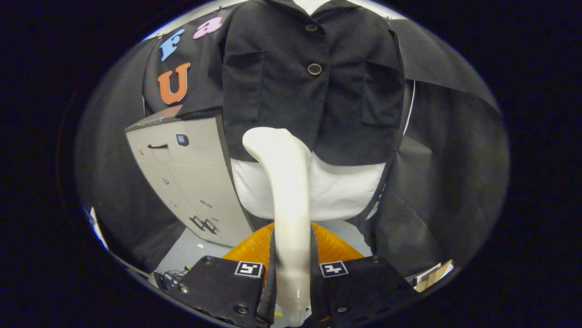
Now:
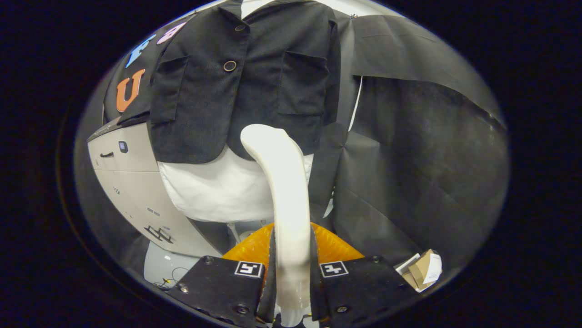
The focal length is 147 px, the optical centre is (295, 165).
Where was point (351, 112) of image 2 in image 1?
[406, 116]
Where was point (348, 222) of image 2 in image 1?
[390, 227]
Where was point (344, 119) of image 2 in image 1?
[402, 124]
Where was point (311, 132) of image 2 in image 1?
[387, 143]
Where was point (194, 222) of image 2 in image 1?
[250, 218]
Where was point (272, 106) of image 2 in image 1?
[357, 115]
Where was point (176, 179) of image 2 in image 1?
[251, 177]
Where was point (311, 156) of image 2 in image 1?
[382, 164]
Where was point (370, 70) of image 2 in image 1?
[421, 76]
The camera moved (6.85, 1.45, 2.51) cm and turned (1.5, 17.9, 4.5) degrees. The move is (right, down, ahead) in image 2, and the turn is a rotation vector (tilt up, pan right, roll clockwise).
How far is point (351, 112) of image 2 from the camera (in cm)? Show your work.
In image 1: (406, 116)
Lens distortion: too large to triangulate
Estimated depth ≈ 77.1 cm
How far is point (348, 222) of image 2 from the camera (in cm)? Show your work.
In image 1: (390, 227)
Lens distortion: too large to triangulate
Estimated depth ≈ 88.8 cm
